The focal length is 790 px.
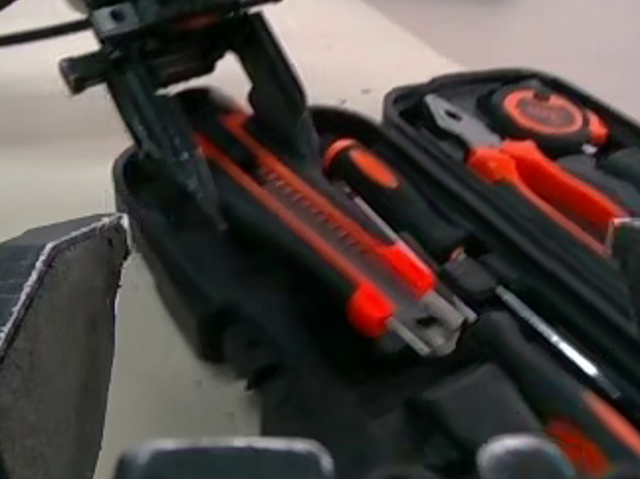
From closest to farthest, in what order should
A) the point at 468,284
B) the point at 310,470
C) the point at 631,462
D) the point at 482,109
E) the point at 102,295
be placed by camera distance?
1. the point at 310,470
2. the point at 102,295
3. the point at 631,462
4. the point at 468,284
5. the point at 482,109

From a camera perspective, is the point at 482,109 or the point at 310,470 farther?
the point at 482,109

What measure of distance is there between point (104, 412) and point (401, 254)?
7.66 inches

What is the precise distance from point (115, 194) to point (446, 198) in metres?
0.144

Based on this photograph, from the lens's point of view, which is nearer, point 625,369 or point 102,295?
point 102,295

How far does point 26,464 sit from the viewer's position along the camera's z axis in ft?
0.216

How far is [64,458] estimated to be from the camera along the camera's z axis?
0.243 feet

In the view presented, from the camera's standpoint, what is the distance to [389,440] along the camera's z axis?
9.18 inches

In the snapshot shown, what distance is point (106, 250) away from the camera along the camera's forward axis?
0.096 metres

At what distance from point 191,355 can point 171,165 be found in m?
0.069

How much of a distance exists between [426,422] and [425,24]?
0.417 metres

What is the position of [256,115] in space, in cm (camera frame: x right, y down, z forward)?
(-2.6, -5.0, 31.6)

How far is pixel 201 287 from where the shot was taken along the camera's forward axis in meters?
0.269

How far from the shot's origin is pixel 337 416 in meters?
0.239

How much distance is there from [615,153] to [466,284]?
0.573 feet

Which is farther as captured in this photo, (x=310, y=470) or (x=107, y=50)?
(x=107, y=50)

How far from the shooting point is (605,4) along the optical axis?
0.734m

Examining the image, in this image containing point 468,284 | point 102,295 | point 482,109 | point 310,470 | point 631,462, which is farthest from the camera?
point 482,109

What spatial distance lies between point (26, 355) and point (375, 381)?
0.195 metres

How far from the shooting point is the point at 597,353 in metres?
0.283

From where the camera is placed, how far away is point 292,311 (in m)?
0.267

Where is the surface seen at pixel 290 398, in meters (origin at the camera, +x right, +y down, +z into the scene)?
(-0.009, 0.049, 0.245)

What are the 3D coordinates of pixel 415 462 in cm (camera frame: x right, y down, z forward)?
(2.7, 6.4, 22.7)
